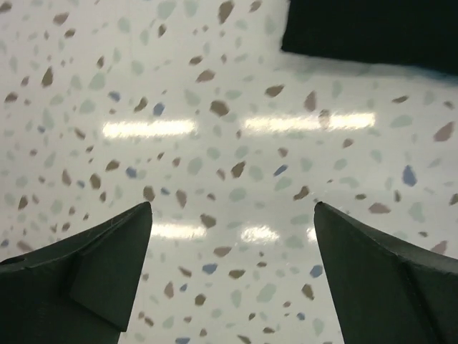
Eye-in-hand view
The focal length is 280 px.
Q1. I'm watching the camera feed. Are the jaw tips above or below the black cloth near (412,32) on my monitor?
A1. Below.

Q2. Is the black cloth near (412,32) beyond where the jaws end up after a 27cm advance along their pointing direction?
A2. Nope.

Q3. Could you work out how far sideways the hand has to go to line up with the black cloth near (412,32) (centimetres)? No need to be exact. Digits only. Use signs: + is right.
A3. 16

